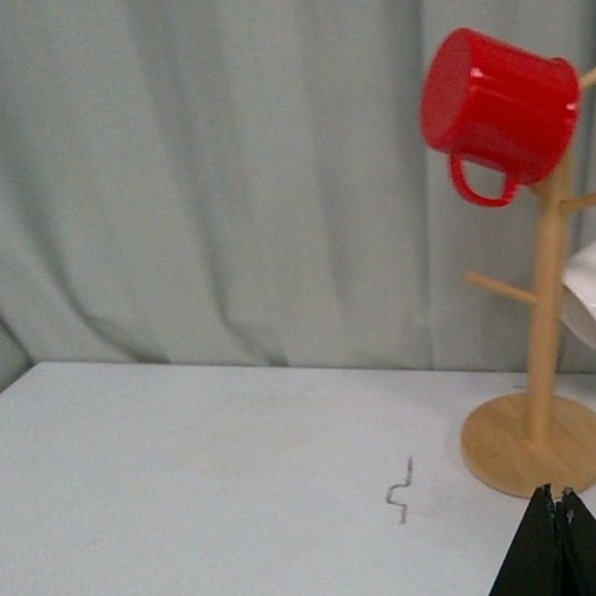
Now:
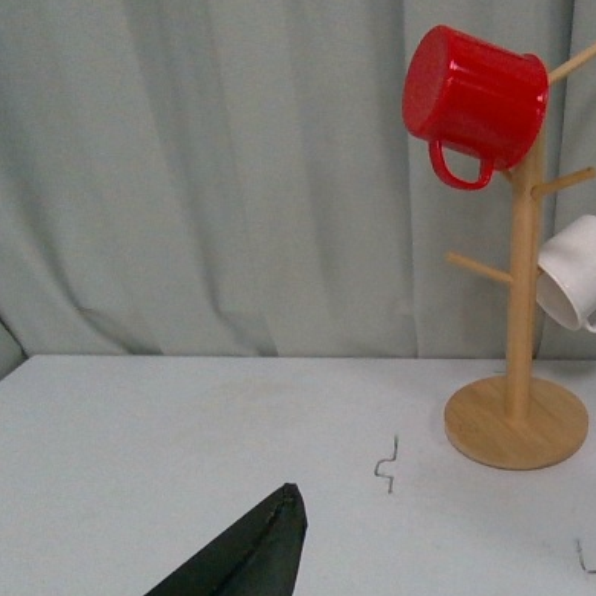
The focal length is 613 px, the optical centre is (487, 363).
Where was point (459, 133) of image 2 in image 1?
[481, 146]
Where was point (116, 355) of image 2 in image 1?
[122, 363]
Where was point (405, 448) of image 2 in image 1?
[420, 472]
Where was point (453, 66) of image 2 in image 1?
[476, 73]
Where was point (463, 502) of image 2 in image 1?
[480, 534]
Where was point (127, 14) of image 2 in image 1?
[127, 11]
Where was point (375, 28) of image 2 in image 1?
[391, 26]
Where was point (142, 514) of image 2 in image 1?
[143, 541]
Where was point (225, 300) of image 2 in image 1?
[233, 309]
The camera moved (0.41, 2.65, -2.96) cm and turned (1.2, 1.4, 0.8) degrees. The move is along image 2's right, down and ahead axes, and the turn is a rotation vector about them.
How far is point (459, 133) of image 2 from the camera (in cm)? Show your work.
Same point in image 1: (481, 146)
Lens distortion: small
Without the rotation = (481, 146) rotated by (-1.2, -1.4, -0.8) degrees = (463, 160)
Parallax in y = 160 - 133 = 27 px
Pixels from centre = 160 - 363 = -203 px
Depth = (focal length * move down - pixels from centre * move ahead) / parallax = (613 * 2.65 - (-203) * (-2.96)) / 27 = (1624.45 - 600.88) / 27 = 1023.57 / 27 = 37.9 cm
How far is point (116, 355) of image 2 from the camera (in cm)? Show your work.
Same point in image 1: (122, 363)
Lens distortion: small
Without the rotation = (122, 363) rotated by (-1.2, -1.4, -0.8) degrees = (101, 381)
Parallax in y = 381 - 355 = 26 px
Pixels from centre = 381 - 363 = 18 px
Depth = (focal length * move down - pixels from centre * move ahead) / parallax = (613 * 2.65 - 18 * (-2.96)) / 26 = (1624.45 - (-53.28)) / 26 = 1677.73 / 26 = 64.5 cm
